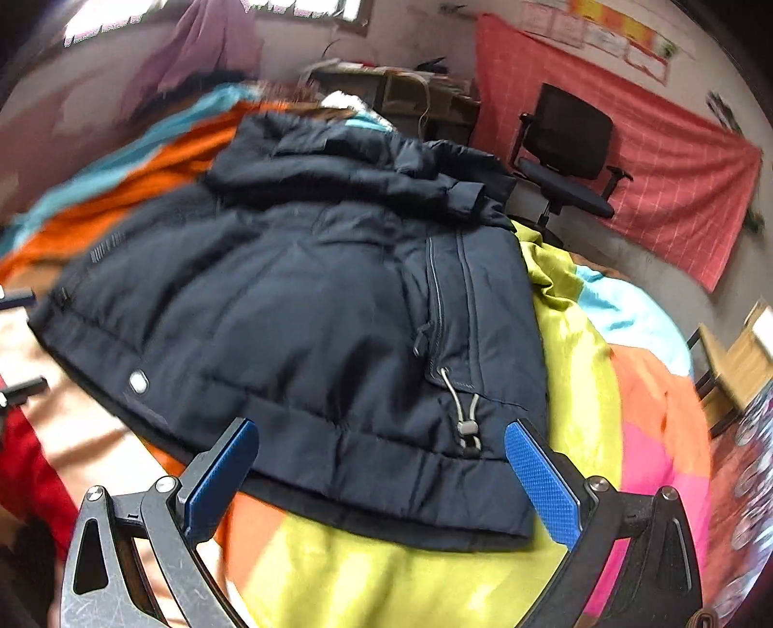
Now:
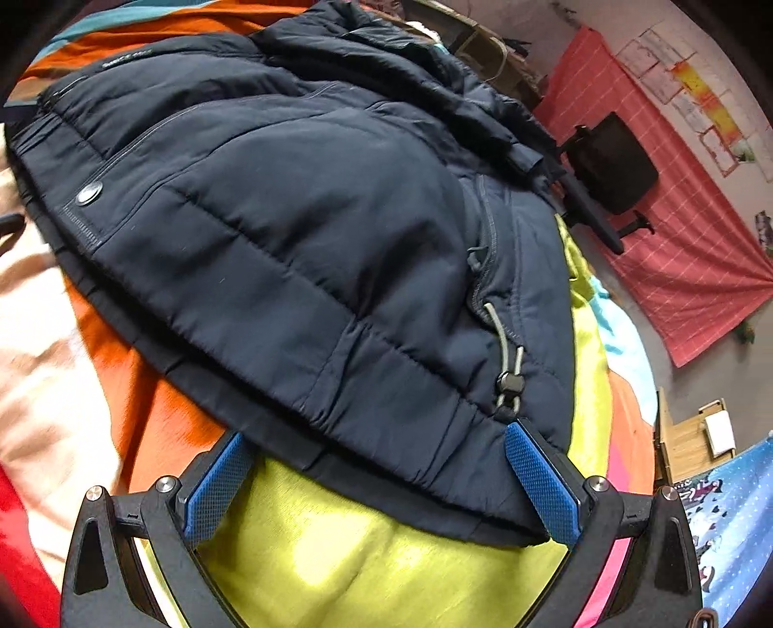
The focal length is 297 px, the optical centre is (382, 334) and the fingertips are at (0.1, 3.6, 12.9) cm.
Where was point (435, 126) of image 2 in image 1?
[373, 216]
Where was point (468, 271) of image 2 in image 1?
[412, 357]
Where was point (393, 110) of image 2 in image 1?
[336, 217]
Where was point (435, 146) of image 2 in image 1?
[377, 239]
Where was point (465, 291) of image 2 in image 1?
[420, 368]
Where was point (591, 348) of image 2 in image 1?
[583, 344]
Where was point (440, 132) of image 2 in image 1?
[380, 219]
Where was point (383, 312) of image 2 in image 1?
[353, 412]
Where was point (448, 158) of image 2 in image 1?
[394, 241]
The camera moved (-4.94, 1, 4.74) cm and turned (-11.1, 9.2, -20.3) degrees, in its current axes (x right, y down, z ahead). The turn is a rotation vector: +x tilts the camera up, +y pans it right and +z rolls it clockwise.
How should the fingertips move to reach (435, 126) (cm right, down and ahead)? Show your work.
Same point in image 1: (373, 216)
Lens distortion: too large to triangulate
Estimated depth ≈ 22.9 cm
Right of the camera ≈ 5.0 cm
Down from the camera ≈ -19.9 cm
Offset = (right, down, depth) - fingertips = (5.0, -19.9, 22.9) - (0.1, 3.6, 12.9) = (4.9, -23.5, 10.0) cm
If I closed now, would that point be between the fingertips? no
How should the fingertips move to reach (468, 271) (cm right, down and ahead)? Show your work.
Same point in image 1: (412, 357)
Lens distortion: small
Without the rotation = (412, 357) rotated by (11.1, -9.2, 20.3) degrees = (365, 301)
Disparity in x = 365 - 468 = -103 px
Pixels from centre = 365 - 382 = -17 px
Depth = (focal length · move right - pixels from centre · move ahead) / disparity = (297 · (-4.94) - (-17) · 4.74) / (-103) = (-1467.18 - (-80.58)) / (-103) = -1386.6 / (-103) = 13.5 cm
Right of the camera ≈ 4.1 cm
Down from the camera ≈ -3.0 cm
Offset = (right, down, depth) - fingertips = (4.1, -3.0, 13.5) - (0.1, 3.6, 12.9) = (4.0, -6.6, 0.6) cm
If I closed now, would that point be between the fingertips? no
